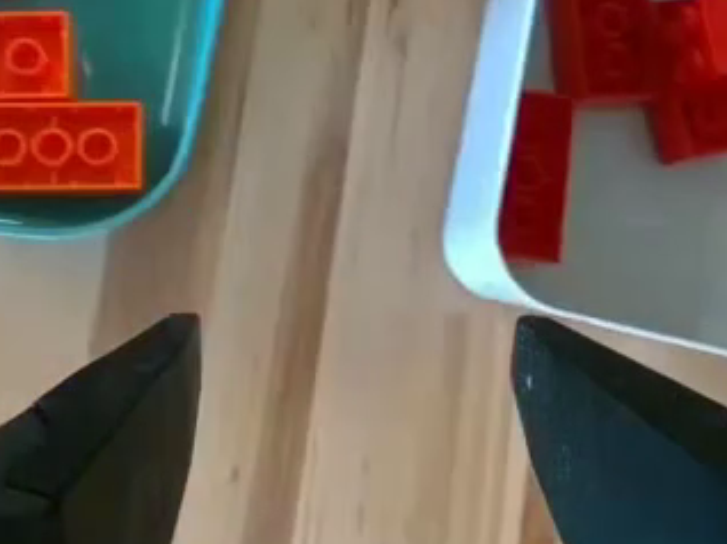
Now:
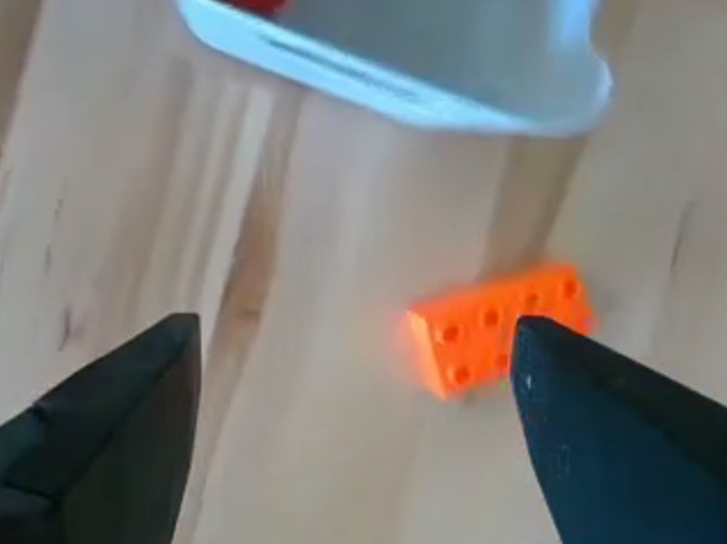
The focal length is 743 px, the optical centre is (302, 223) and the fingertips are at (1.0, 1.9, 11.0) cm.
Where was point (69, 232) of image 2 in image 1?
[376, 488]
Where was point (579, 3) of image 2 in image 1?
out of view
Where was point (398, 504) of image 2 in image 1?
out of view
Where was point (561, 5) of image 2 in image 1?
out of view
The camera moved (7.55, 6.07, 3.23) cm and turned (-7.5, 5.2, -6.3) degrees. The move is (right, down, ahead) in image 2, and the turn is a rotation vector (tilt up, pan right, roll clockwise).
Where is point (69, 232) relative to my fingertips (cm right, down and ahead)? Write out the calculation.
Same point in image 1: (376, 488)
Lens distortion: small
With the camera's turn undone = (376, 488) rotated by (7.5, -5.2, 6.3) degrees = (284, 385)
Disparity in x = 284 - 69 = 215 px
Pixels from centre = 284 - 302 = -18 px
Depth = (focal length · move right - pixels from centre · move ahead) / disparity = (743 · 7.55 - (-18) · 3.23) / 215 = (5609.65 - (-58.14)) / 215 = 5667.79 / 215 = 26.4 cm
Right of the camera = (x - centre x) · depth / focal length = (69 - 302) · 26.4 / 743 = -8.3 cm
Down from the camera = (y - centre y) · depth / focal length = (232 - 223) · 26.4 / 743 = 0.3 cm
Offset = (right, down, depth) - fingertips = (-8.3, 0.3, 26.4) - (1.0, 1.9, 11.0) = (-9.3, -1.6, 15.4) cm
Would the fingertips close on that exact spot? no
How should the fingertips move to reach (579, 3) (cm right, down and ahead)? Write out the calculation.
Same point in image 1: out of view, so can't triangulate
Depth ≈ 27.7 cm
Right of the camera = (x - centre x) · depth / focal length = (579 - 302) · 27.7 / 743 = 10.3 cm
Down from the camera = (y - centre y) · depth / focal length = (3 - 223) · 27.7 / 743 = -8.2 cm
Offset = (right, down, depth) - fingertips = (10.3, -8.2, 27.7) - (1.0, 1.9, 11.0) = (9.3, -10.1, 16.7) cm
Would the fingertips close on that exact spot? no
